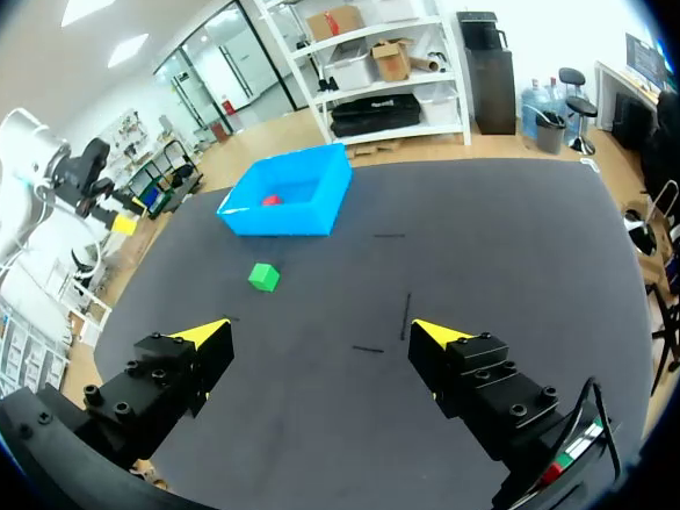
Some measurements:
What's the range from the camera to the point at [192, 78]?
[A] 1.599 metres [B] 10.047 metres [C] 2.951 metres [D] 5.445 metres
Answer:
C
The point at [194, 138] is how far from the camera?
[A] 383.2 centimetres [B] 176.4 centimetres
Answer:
A
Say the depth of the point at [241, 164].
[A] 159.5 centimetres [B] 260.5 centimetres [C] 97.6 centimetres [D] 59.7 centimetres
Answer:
B
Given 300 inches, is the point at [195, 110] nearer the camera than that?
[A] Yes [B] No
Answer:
A
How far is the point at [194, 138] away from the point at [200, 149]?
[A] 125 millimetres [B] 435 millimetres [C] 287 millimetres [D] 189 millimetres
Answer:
C
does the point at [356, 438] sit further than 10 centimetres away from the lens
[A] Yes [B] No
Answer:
A
